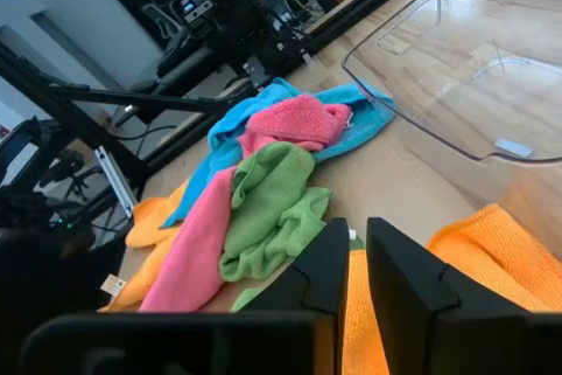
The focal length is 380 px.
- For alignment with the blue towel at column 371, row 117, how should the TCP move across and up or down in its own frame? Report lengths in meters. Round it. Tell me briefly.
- The gripper should go 0.04 meters right and 0.05 meters down.
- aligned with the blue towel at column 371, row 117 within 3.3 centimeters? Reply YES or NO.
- NO
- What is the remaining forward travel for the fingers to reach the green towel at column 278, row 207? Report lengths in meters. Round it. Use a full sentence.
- In the pointing direction, the distance still to close between the jaws and the green towel at column 278, row 207 is 0.24 meters.
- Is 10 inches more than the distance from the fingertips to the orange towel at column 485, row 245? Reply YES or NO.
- YES
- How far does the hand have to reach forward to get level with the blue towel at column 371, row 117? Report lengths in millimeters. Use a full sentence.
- Depth-wise, along the approach, the blue towel at column 371, row 117 lies in front of the fingers by 346 millimeters.
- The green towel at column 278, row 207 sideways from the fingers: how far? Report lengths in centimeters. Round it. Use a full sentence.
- The TCP must translate sideways to align with the green towel at column 278, row 207, by 6 centimeters left.
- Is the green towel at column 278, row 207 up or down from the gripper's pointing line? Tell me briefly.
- The gripper should go down.
